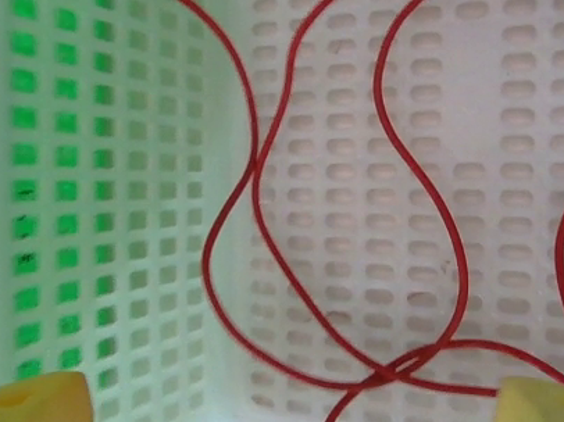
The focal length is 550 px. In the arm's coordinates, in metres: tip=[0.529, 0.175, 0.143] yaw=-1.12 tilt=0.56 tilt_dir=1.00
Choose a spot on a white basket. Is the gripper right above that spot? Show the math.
White basket: pixel (90, 146)
Where the gripper would land: (389, 296)
Error right in the picture ≈ -0.084 m
Error up in the picture ≈ 0.052 m
Picture right, in the arm's axes = (cos(yaw), sin(yaw)) = (cos(-1.12), sin(-1.12)) = (0.436, -0.900)
Picture up, in the arm's axes = (-sin(yaw), cos(yaw)) = (0.900, 0.436)
Move = error right · picture right + error up · picture up = -0.084 · (0.436, -0.900) + 0.052 · (0.900, 0.436) = (0.010, 0.098) m
Target = tip + move = (0.529, 0.175) + (0.010, 0.098) = (0.539, 0.273) m
Length of the move = √(0.010² + 0.098²) = 0.099 m
Lined up (within 0.02 m)? 0.099 ≥ 0.02, so no
